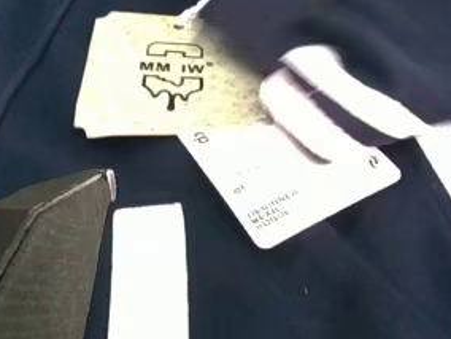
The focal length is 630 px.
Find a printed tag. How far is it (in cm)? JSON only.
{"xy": [156, 78], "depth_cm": 24.0}
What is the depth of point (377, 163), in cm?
21.6
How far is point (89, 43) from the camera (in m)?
0.257
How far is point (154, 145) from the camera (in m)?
0.225
